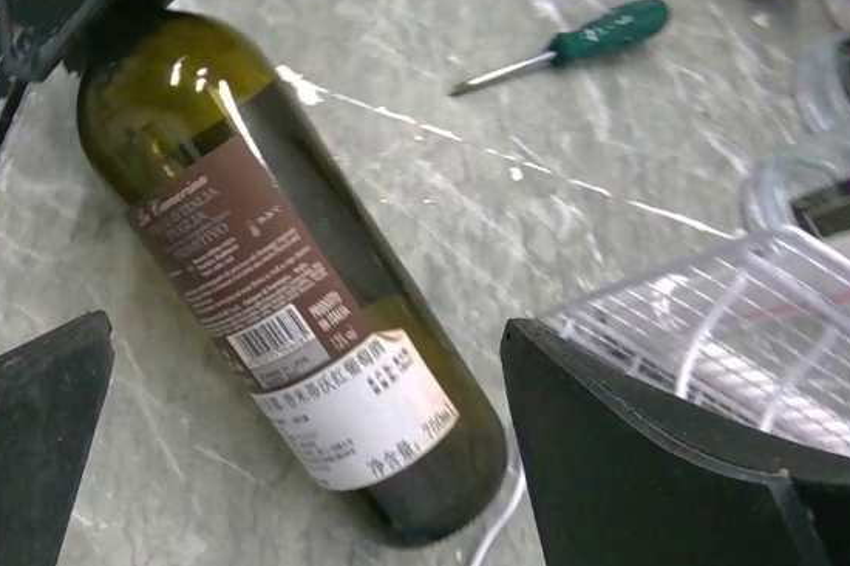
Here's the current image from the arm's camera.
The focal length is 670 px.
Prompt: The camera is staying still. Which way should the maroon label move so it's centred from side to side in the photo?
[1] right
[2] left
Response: [1]

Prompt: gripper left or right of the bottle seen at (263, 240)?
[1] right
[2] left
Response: [1]

